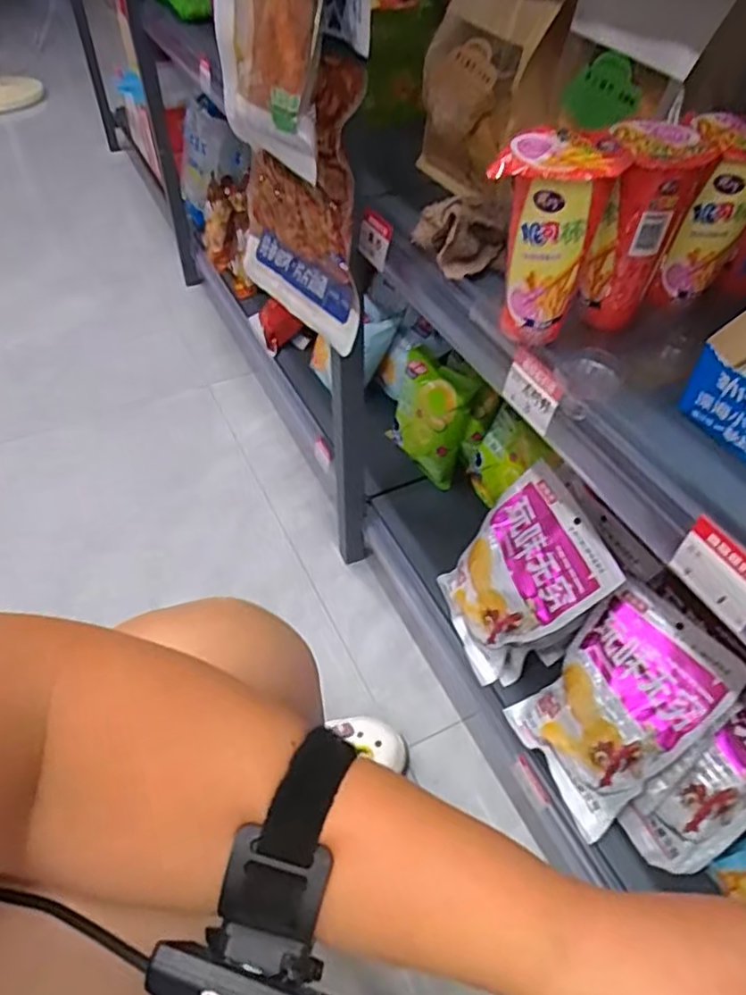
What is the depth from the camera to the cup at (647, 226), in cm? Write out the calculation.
Edge pixels: (658, 120), (616, 331)
True span parallel to the image plane ≈ 13.7 cm
Span in pixels = √((658 − 616)² + (331 − 120)²) = 215 px
Focal length ≈ 650 px
Depth = focal length × true span ÷ span in pixels = 650 × 13.7 ÷ 215 = 41.4 cm
